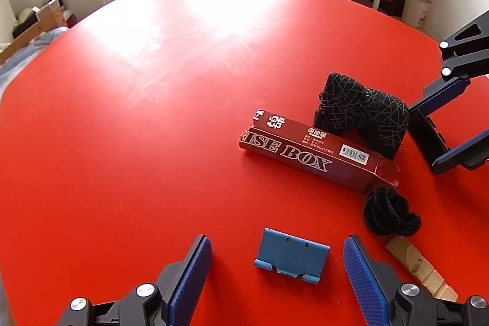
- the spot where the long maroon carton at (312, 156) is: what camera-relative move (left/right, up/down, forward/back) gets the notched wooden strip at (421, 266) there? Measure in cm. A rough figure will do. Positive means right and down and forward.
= -6, -6, +3
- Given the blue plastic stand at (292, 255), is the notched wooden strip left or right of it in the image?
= right
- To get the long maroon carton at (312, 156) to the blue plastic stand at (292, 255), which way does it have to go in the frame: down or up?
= down
